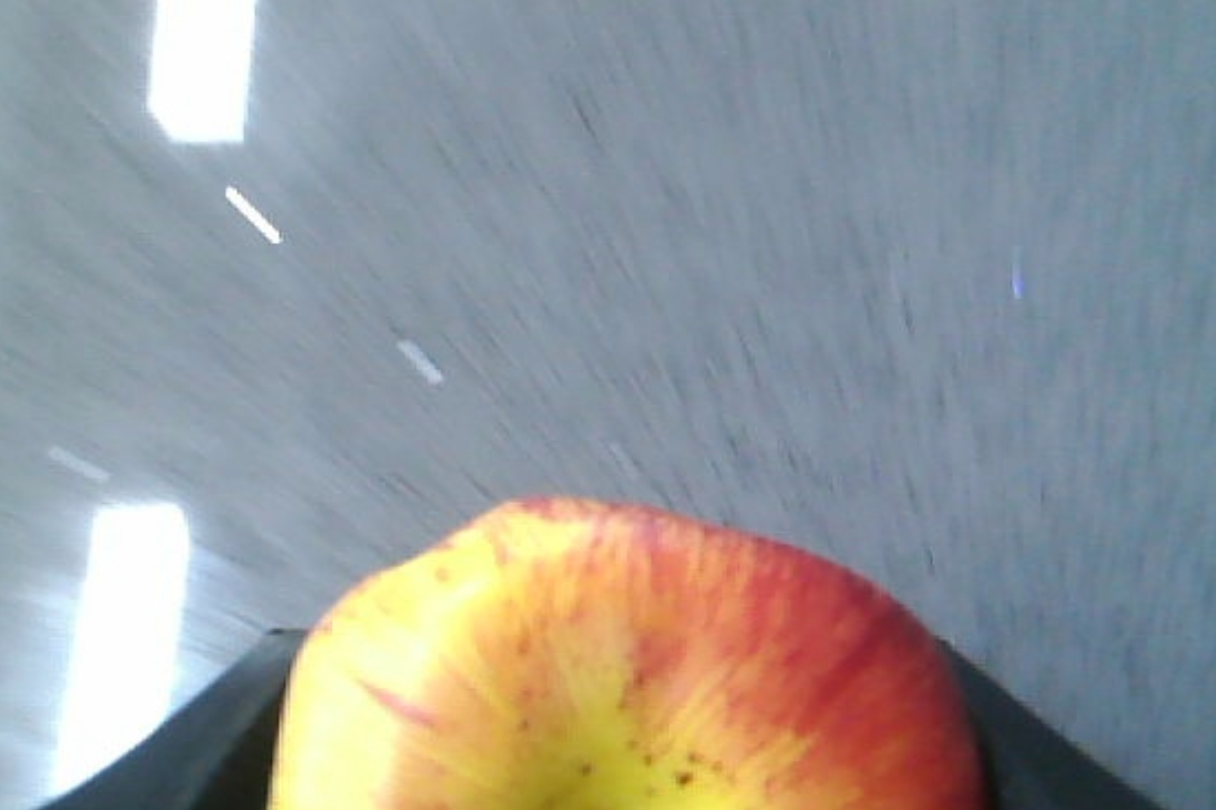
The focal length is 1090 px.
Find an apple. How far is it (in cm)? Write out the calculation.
Position in the image: (612, 753)
Edges: (277, 752), (977, 752)
Size in the image = 977 - 277 = 700 px
Actual size ≈ 5.6 cm
Depth = focal length * actual size / size in the image = 1090 * 5.6 / 700 = 8.7 cm
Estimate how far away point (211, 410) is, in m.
0.295
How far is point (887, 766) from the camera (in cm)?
8.5
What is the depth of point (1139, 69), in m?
0.311
